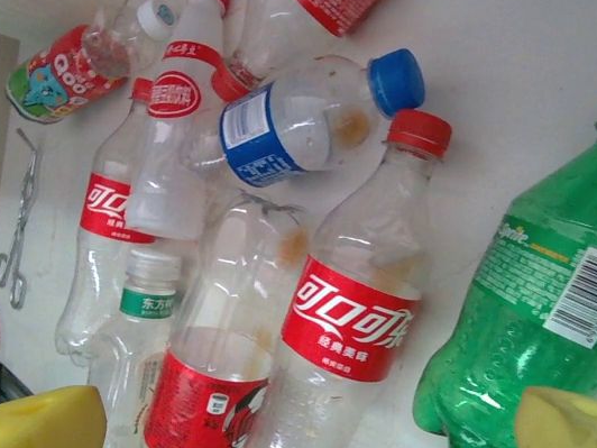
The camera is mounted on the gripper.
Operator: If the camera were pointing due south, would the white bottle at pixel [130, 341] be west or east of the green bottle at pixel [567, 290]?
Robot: east
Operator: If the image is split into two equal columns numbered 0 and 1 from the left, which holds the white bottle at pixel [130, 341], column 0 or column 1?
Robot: column 0
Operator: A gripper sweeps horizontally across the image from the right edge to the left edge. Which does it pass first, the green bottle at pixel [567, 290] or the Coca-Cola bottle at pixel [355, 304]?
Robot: the green bottle
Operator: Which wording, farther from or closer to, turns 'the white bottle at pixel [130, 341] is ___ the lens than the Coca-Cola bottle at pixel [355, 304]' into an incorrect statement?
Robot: closer to
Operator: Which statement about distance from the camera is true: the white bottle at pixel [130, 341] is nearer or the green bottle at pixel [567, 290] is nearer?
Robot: the green bottle is nearer
